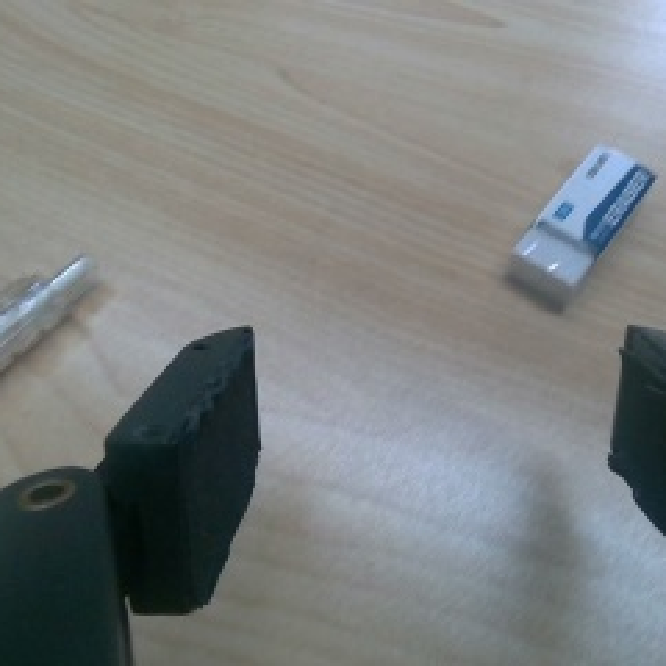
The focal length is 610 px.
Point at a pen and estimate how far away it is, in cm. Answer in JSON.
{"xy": [23, 312], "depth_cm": 13.7}
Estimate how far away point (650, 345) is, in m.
0.09
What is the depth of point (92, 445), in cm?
13.1
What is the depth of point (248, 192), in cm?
16.4
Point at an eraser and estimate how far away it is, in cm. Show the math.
Location: (564, 242)
Endpoints: (550, 201), (609, 243)
Apparent span = √((609 − 550)² + (243 − 201)²) = 72 px
Actual span ≈ 1.7 cm
Distance from the camera = focal length × actual span / apparent span = 610 × 1.7 / 72 = 14.4 cm
